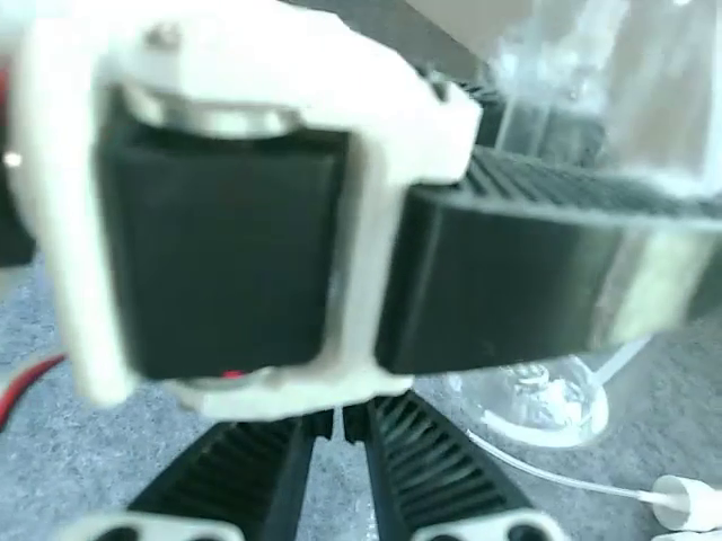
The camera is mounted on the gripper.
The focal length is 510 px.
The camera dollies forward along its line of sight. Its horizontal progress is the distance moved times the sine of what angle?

44 deg

